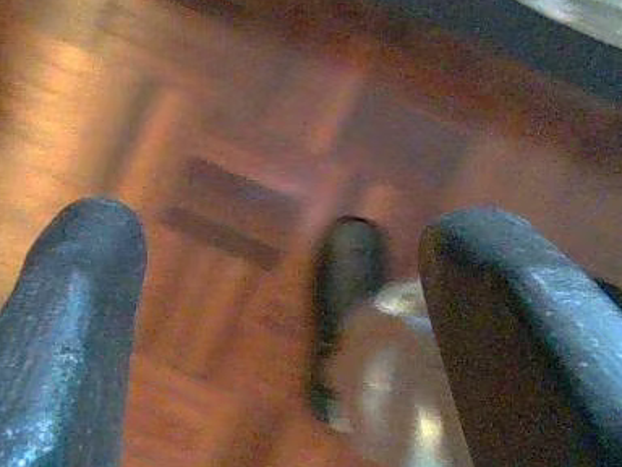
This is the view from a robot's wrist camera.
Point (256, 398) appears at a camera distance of 0.662m.
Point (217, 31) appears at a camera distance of 0.625m.
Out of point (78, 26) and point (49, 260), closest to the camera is point (49, 260).
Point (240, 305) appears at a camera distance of 0.652m.
